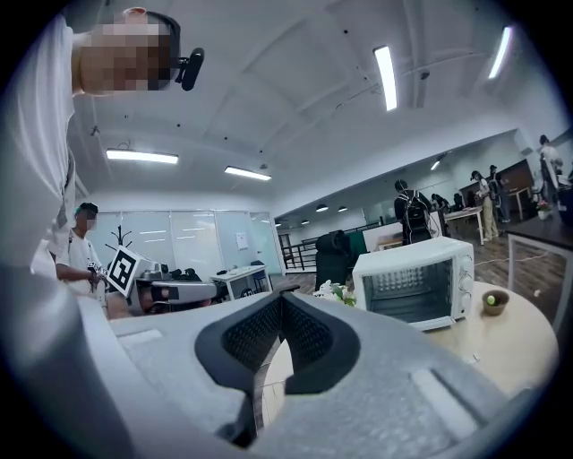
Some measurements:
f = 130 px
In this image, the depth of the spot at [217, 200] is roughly 379.0cm.
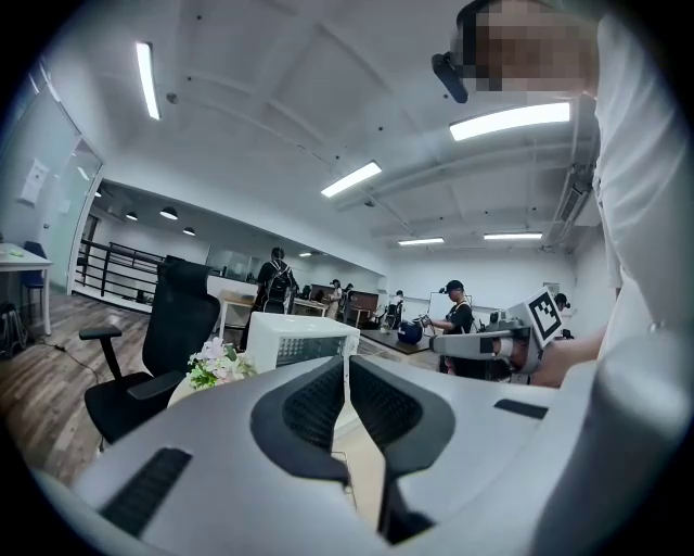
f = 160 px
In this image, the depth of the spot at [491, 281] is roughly 371.1cm.
